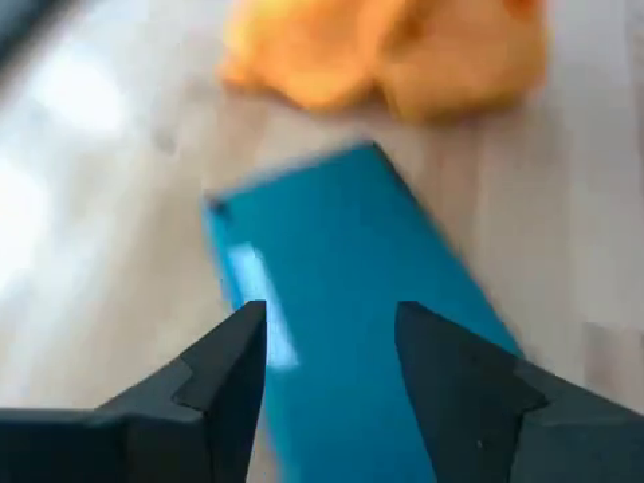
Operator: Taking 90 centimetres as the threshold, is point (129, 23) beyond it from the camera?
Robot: no
